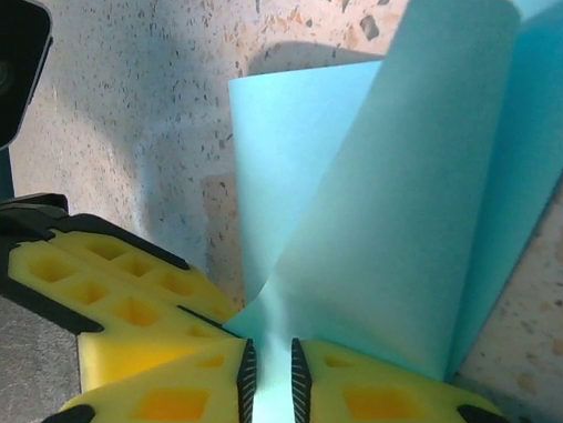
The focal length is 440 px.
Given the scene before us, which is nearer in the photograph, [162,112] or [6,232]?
[6,232]

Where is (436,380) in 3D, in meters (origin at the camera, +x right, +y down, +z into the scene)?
(0.025, 0.027, 0.072)

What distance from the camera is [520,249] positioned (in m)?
0.063

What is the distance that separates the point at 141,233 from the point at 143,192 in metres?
0.021

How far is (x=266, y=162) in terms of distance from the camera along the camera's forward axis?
10.1 centimetres

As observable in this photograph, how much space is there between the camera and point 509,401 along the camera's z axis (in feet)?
0.223

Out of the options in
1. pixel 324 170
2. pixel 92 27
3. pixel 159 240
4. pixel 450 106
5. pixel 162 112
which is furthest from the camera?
pixel 92 27

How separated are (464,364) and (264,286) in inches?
1.94

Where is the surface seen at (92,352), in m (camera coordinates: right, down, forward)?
(-0.036, 0.027, 0.081)

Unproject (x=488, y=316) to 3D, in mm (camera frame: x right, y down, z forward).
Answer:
(32, 16, 68)

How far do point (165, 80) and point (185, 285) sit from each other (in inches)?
2.86

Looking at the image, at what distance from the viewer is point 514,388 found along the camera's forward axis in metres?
0.067

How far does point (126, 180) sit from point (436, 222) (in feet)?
0.521

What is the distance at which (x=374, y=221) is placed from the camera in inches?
3.04

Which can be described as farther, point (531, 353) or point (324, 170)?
point (324, 170)

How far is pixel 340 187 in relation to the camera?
0.082 meters

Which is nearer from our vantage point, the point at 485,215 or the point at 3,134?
the point at 485,215

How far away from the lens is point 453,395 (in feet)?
0.218

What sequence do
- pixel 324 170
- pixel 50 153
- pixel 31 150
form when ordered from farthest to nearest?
pixel 31 150
pixel 50 153
pixel 324 170

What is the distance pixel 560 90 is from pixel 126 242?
0.110 meters

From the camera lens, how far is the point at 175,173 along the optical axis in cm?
15.2

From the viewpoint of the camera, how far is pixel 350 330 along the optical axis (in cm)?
8.5

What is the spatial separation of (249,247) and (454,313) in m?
0.058
